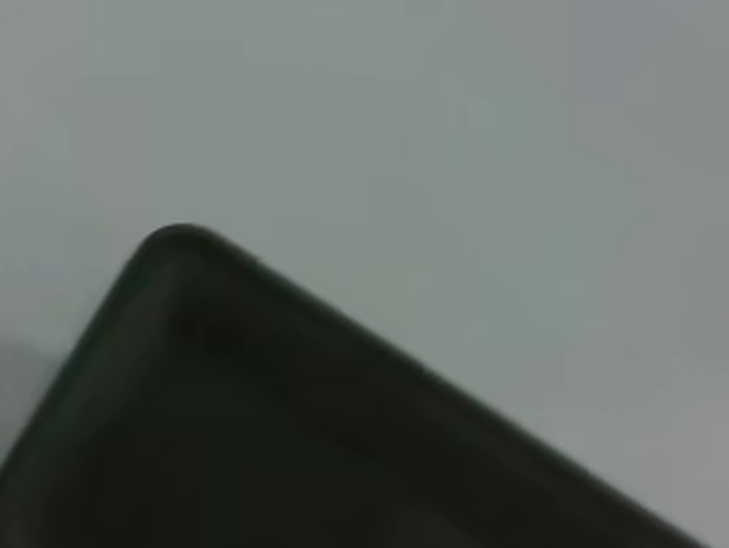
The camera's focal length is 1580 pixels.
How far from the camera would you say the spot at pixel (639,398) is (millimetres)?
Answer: roughly 350 millimetres
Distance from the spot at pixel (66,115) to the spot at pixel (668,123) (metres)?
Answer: roughly 0.170 metres
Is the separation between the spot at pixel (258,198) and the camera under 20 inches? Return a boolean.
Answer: true
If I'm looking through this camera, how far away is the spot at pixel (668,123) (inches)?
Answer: roughly 16.7 inches
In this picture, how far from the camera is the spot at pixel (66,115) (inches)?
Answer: roughly 13.1 inches
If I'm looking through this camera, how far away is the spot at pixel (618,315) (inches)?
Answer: roughly 14.4 inches
